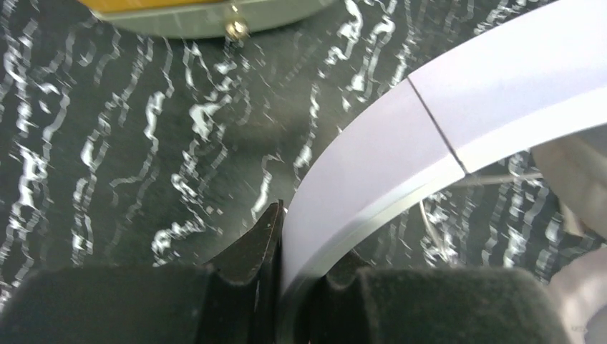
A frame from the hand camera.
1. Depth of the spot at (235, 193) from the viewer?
14.4 inches
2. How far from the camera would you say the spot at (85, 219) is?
13.6 inches
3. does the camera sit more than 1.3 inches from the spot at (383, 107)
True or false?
true
